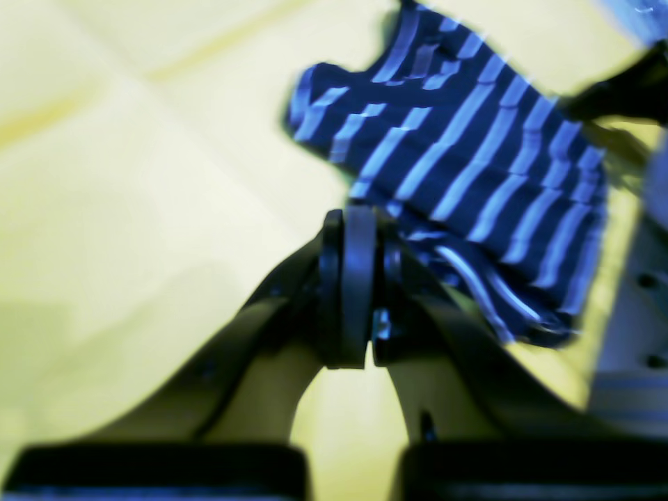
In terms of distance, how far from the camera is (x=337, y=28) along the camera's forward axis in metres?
0.282

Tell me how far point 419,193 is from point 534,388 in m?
0.197

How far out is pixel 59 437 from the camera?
0.148 metres

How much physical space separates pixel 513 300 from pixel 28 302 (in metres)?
0.264

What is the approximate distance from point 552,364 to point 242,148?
25.6 centimetres

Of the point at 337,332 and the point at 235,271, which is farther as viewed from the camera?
the point at 235,271

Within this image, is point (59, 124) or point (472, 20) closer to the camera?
point (59, 124)

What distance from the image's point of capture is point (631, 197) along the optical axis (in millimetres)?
368

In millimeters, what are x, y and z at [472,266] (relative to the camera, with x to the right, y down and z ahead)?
(92, 10, 244)

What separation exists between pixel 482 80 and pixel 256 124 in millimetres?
194

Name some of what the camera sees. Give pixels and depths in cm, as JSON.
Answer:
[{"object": "shirt", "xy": [470, 158], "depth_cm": 27.4}]

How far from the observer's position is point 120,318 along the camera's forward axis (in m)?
0.171

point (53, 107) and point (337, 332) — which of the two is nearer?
point (337, 332)

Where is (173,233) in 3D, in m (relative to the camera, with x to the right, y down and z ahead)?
(-0.079, -0.008, 0.191)

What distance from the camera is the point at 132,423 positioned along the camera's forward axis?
0.054 metres

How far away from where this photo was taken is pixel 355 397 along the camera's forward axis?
0.195 m

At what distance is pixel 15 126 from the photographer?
181 mm

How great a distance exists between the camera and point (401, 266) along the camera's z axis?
91mm
